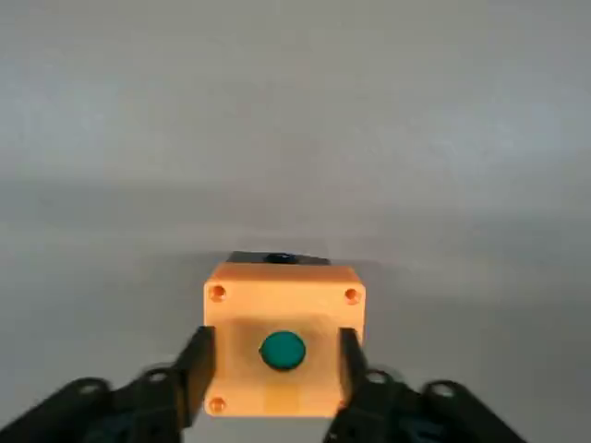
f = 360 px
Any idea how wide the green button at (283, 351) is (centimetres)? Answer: Approx. 2.1cm
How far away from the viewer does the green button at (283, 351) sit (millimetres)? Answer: Approx. 172mm
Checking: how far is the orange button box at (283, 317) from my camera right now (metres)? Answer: Approx. 0.170m
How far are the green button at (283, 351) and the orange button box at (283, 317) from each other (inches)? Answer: Approx. 0.7in
